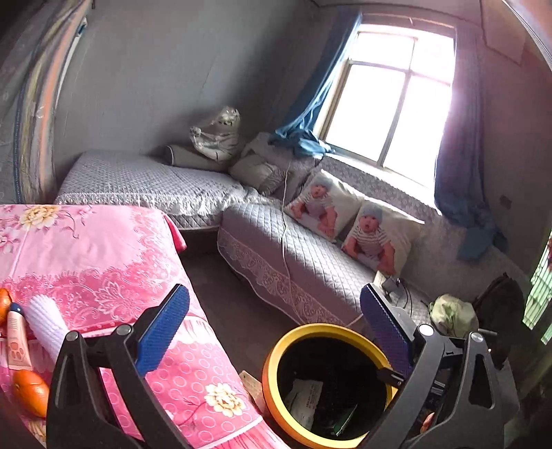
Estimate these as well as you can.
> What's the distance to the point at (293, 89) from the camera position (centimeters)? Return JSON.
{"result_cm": 204.1}
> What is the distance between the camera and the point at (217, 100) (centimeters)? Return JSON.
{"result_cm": 174.1}
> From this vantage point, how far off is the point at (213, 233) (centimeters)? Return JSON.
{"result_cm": 119.7}
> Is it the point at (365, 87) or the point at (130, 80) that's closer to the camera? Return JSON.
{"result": "point at (130, 80)"}
